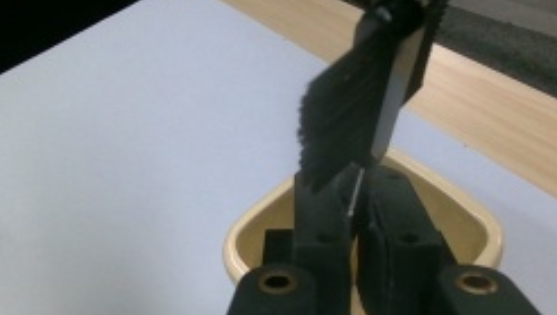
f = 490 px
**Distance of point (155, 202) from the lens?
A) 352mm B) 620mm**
A)

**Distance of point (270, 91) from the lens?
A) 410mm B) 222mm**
A)

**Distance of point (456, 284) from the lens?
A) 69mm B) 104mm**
A)

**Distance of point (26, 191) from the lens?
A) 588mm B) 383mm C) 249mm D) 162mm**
B)

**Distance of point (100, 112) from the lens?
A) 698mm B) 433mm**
B)

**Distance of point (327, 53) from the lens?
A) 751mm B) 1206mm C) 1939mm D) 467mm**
D)

